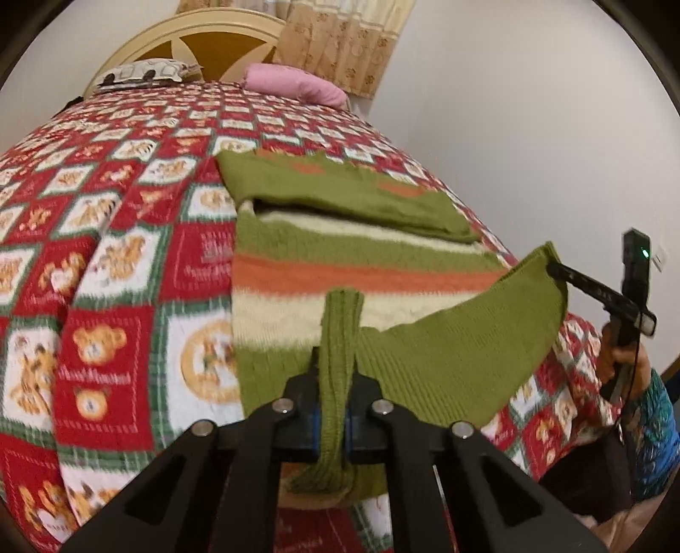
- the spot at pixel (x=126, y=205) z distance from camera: 20.5 centimetres.
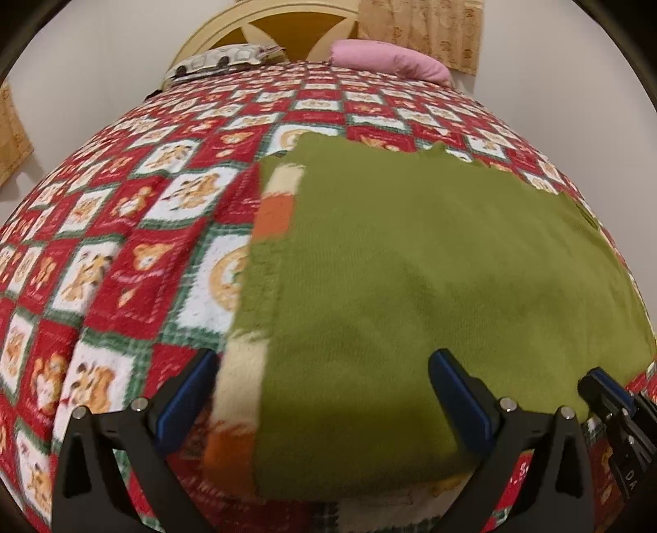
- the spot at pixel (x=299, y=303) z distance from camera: 10.3 centimetres.
